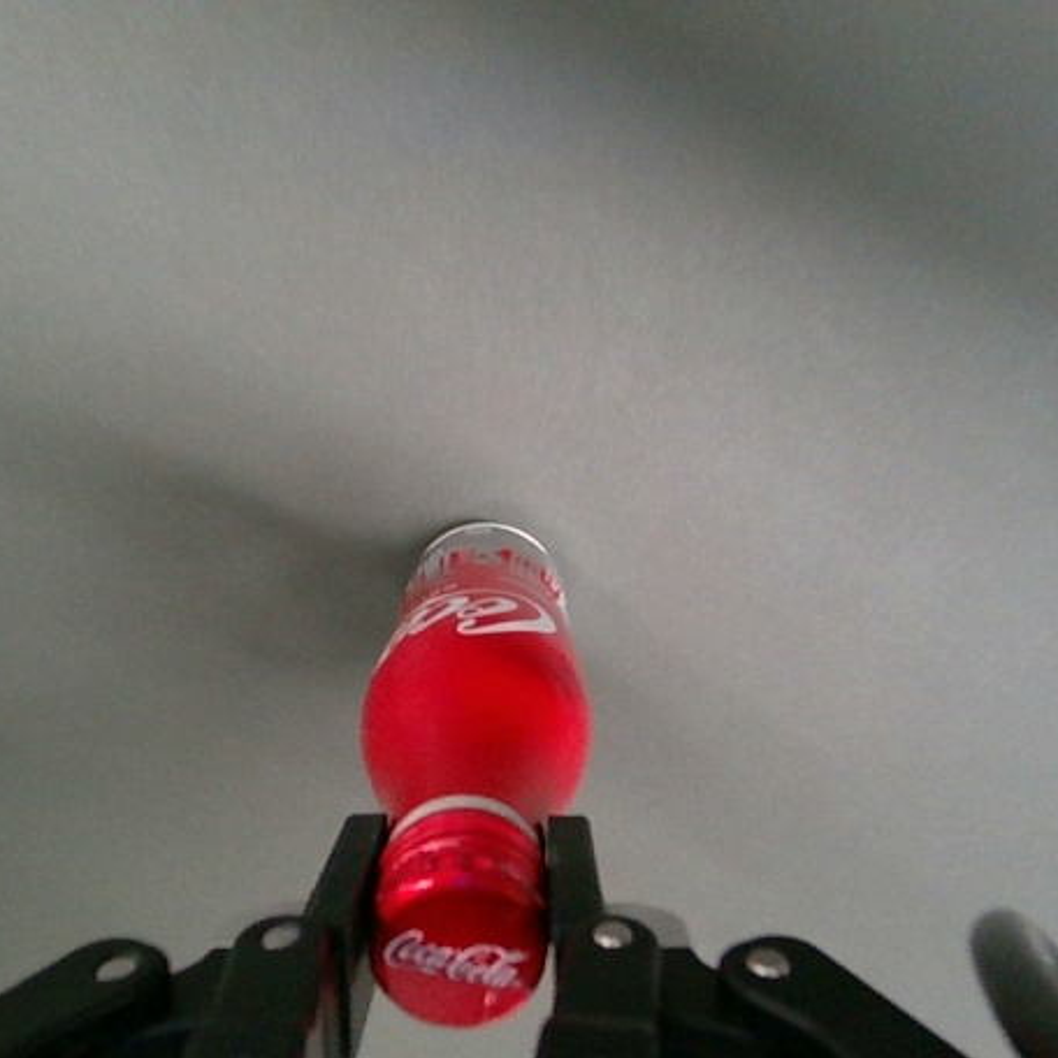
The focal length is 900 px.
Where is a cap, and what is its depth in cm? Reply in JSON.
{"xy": [462, 910], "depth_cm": 12.3}
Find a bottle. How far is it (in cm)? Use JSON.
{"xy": [479, 701], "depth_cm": 17.5}
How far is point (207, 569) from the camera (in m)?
0.300
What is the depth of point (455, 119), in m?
0.272
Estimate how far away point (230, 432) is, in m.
0.291
